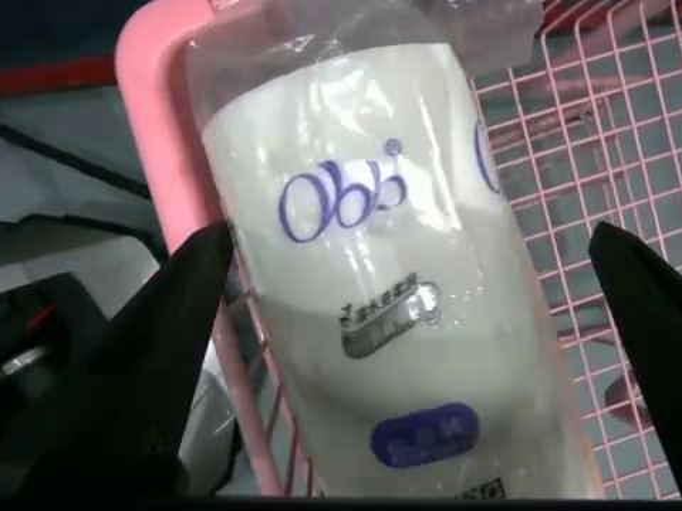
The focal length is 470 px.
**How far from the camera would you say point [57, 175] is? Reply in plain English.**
Roughly 79.0 cm from the viewpoint.

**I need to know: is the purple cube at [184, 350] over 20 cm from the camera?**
I don't see the purple cube anywhere in the frame.

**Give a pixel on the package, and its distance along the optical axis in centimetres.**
[390, 354], 9.8 cm

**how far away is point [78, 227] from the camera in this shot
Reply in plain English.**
Estimated at 62.5 cm.

